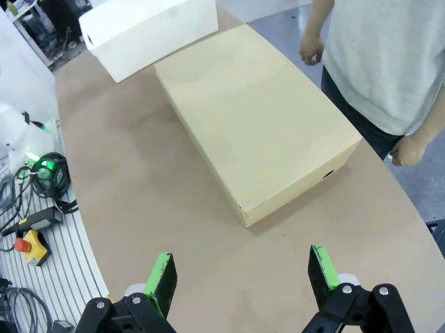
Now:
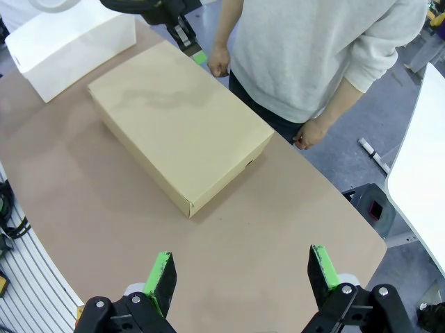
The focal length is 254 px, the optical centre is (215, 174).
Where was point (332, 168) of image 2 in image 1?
[418, 193]
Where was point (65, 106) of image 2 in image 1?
[136, 88]
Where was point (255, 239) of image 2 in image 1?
hidden
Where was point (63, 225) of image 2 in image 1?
[112, 209]
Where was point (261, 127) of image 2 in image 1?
[346, 129]
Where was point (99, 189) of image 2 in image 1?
[155, 178]
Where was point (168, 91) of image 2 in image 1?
[241, 77]
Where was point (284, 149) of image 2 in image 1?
[372, 161]
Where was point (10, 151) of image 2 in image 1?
[74, 127]
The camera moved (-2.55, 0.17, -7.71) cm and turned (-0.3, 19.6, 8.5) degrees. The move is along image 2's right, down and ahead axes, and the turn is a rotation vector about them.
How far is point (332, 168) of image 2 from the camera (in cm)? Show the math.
Match in image 1: (418, 193)
Lens distortion: too large to triangulate
Depth ≈ 154.4 cm
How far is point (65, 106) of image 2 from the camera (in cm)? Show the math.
Match in image 1: (136, 88)
Lens distortion: too large to triangulate
Depth ≈ 57.1 cm
